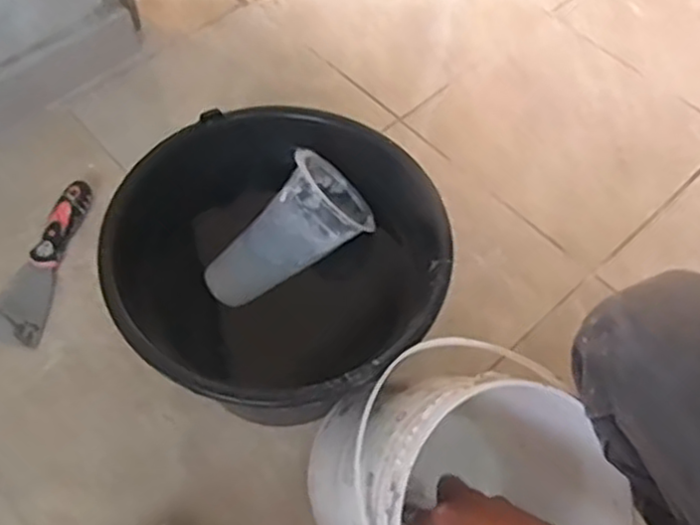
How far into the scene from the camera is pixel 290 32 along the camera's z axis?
3.148 feet

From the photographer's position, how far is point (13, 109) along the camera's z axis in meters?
0.852

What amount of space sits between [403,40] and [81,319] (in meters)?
0.550

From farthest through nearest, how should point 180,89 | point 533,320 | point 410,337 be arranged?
point 180,89 → point 533,320 → point 410,337

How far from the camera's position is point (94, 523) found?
2.059ft

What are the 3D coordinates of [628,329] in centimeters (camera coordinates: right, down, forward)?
(17.1, 4.1, 45.2)

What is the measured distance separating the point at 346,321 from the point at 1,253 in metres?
0.391

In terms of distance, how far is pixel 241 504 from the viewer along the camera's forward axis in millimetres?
651

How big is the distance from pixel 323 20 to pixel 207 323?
52.5 cm

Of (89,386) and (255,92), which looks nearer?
(89,386)

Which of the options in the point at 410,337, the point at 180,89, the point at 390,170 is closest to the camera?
the point at 410,337

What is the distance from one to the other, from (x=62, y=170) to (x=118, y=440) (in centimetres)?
33.6

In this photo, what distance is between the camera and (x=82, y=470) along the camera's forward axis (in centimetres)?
65.1

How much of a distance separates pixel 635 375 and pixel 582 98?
0.563m

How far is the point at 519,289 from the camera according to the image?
0.785m

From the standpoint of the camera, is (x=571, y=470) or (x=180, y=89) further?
(x=180, y=89)

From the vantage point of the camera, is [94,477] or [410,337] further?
[94,477]

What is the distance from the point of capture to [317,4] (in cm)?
99.5

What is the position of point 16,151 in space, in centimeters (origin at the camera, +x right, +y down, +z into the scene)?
(-38.9, -12.9, 83.3)

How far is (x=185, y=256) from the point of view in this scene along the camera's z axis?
0.624 m

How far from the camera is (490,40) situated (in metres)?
0.965

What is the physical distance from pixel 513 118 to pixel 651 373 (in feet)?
1.694

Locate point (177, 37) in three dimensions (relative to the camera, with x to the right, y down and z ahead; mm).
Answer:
(-224, -293, 936)
